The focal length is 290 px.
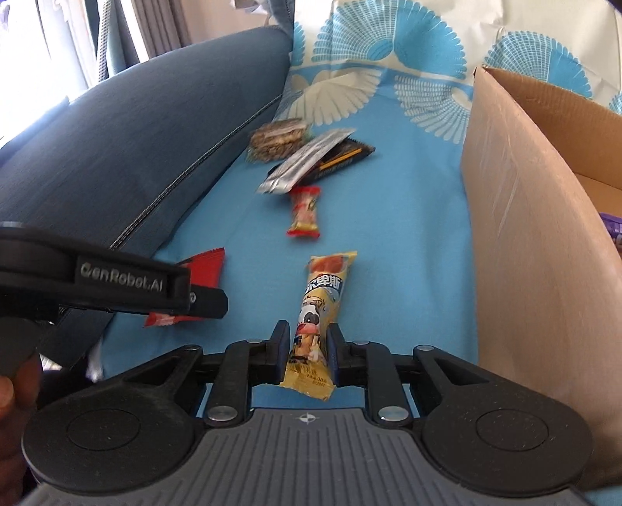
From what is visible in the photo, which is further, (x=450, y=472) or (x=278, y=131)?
(x=278, y=131)

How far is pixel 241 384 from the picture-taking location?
6.9 centimetres

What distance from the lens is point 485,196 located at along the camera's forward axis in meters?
0.20

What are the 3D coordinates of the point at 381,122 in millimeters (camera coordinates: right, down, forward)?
(104, -197, 371)

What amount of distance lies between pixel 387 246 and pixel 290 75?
1.311 feet

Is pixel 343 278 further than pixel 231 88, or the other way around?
pixel 231 88

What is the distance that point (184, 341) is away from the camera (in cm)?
19.0

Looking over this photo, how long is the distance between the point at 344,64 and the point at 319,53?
0.169 feet

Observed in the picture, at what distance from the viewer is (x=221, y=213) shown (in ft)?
0.96

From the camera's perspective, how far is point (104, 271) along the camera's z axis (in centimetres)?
7.6

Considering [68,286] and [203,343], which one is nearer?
[68,286]

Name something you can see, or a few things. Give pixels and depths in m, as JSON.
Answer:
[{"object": "open cardboard box", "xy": [525, 241], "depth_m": 0.116}, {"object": "cartoon cow", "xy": [321, 308], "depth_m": 0.152}]

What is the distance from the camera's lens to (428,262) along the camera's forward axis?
0.22m

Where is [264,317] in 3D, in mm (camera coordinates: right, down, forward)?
(-31, 39, 200)

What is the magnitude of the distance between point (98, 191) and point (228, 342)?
168mm

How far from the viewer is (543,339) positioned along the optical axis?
8.5cm

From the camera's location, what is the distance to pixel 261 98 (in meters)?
0.40

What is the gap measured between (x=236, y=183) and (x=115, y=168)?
15.0 cm
